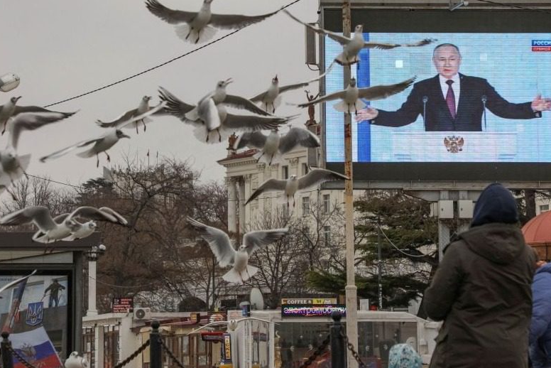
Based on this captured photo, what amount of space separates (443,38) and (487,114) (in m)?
2.34

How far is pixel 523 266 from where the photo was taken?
12805 millimetres

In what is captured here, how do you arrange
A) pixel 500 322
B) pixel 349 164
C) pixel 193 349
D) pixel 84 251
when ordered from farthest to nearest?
pixel 193 349 > pixel 349 164 > pixel 84 251 > pixel 500 322

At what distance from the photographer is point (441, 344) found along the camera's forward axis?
12.9 metres

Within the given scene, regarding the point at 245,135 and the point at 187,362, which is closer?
the point at 245,135

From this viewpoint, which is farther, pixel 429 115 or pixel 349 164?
pixel 429 115

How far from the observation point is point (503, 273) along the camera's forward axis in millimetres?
12632

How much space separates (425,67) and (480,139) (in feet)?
6.89

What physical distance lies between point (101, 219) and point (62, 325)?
10.1m

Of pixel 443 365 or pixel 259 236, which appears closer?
pixel 443 365

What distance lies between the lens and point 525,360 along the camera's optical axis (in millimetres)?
12737

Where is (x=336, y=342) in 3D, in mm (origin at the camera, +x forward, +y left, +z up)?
(16202, -468, -1208)

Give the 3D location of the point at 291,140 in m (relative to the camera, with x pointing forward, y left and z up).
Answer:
(17.24, -0.13, 0.35)

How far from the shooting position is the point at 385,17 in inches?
1967

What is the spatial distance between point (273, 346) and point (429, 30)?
9.32m

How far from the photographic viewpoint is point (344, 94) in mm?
16376

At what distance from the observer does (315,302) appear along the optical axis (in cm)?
5953

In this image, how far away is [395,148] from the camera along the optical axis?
4866 centimetres

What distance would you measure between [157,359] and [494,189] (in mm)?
6624

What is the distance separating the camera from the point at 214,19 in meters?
16.7

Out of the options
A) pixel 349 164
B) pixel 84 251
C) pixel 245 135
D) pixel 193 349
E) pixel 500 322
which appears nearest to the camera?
pixel 500 322

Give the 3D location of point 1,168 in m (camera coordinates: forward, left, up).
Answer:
(16.21, 2.09, 0.12)

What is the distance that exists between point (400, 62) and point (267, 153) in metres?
32.8
